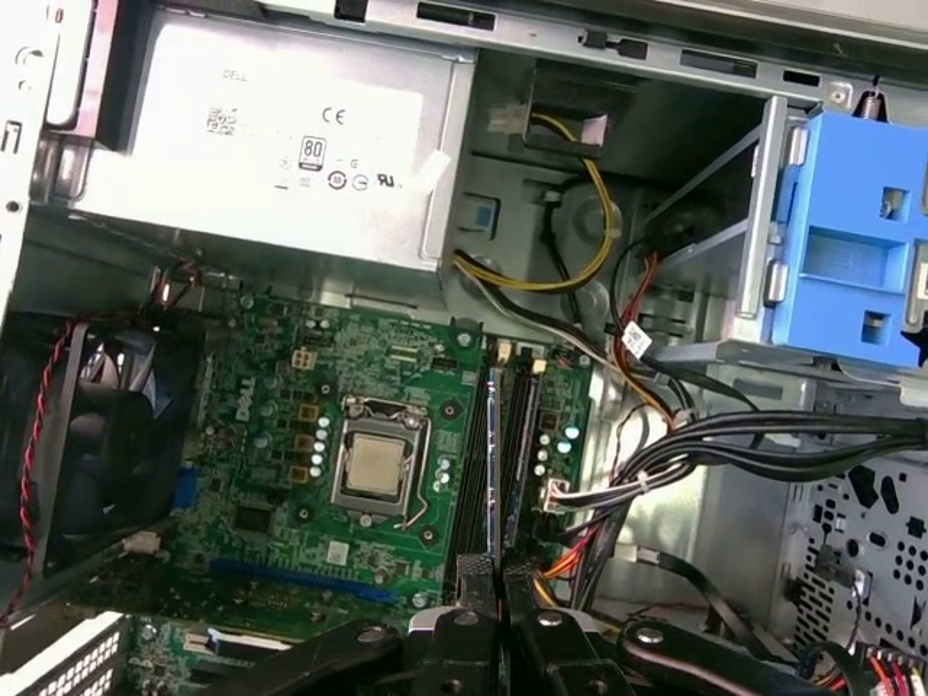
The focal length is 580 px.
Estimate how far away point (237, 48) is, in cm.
20.3
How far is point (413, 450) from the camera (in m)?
0.337
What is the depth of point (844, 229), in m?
0.191
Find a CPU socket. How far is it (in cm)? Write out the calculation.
Position in the image: (384, 434)
Endpoints: (372, 514), (388, 402)
Size in pixels = sqrt((388 - 372)^2 + (514 - 402)^2) = 113 px
True size ≈ 6.6 cm
Depth = focal length * true size / size in pixels = 580 * 6.6 / 113 = 33.9 cm
